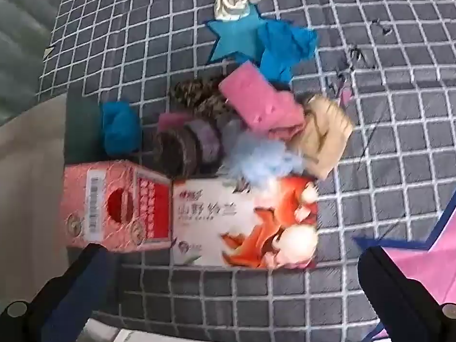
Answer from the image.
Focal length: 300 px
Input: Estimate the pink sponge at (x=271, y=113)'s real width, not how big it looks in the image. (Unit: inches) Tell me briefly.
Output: Measured across, the pink sponge at (x=271, y=113) comes to 1.9 inches.
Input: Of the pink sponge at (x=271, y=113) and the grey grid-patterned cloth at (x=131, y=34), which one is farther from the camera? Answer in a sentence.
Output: Between the grey grid-patterned cloth at (x=131, y=34) and the pink sponge at (x=271, y=113), the object deeper in the scene is the grey grid-patterned cloth.
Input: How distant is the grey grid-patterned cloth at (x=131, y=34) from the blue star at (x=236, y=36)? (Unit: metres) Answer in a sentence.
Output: The blue star at (x=236, y=36) and the grey grid-patterned cloth at (x=131, y=34) sit about 0.181 metres from each other.
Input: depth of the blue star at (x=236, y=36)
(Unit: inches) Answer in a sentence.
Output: From the viewpoint of this photo, the blue star at (x=236, y=36) is 16.1 inches away.
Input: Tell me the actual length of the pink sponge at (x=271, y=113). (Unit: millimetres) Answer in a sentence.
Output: The longest side of the pink sponge at (x=271, y=113) is approximately 92 millimetres.
